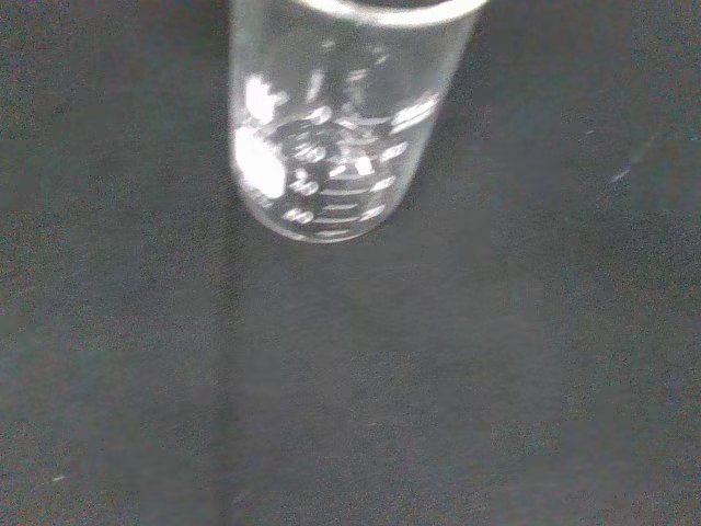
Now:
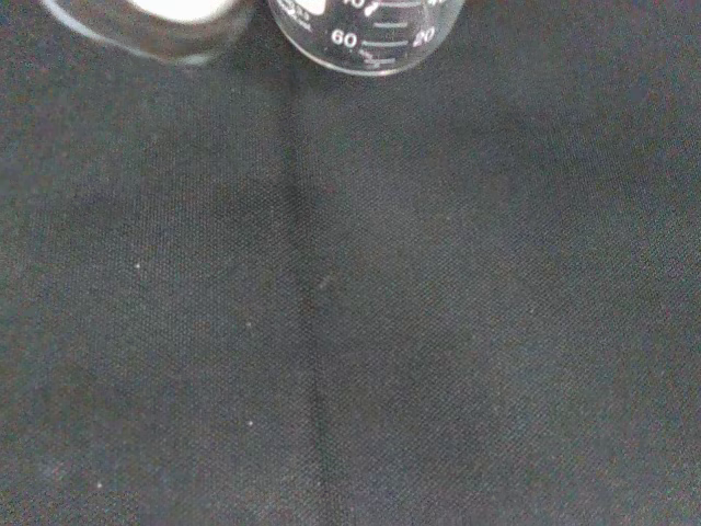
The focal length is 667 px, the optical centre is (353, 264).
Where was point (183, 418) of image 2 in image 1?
out of view
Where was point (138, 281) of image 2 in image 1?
[57, 494]
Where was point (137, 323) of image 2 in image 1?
out of view
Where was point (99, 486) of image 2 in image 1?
out of view
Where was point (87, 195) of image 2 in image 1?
[19, 403]
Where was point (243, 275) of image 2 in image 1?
[162, 489]
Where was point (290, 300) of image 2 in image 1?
[207, 517]
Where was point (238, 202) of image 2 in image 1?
[166, 409]
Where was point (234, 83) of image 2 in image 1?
[178, 287]
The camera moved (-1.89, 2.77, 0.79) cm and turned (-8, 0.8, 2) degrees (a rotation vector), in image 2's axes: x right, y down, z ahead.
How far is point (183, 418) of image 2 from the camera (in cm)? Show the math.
Match in image 1: out of view, so can't triangulate
Depth ≈ 13.3 cm
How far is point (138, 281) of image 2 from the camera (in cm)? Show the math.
Match in image 1: (57, 494)
Lens distortion: small
With the camera's turn undone = (57, 494) rotated by (8, -0.8, -2) degrees = (64, 405)
Parallax in y = 405 − 281 = 124 px
Pixels from centre = 405 − 264 = 141 px
Depth = (focal length × move down − pixels from centre × move ahead) ÷ parallax = (667 × 2.77 − 141 × 0.79) ÷ 124 = (1847.59 − 111.39) ÷ 124 = 1736.2 ÷ 124 = 14.0 cm
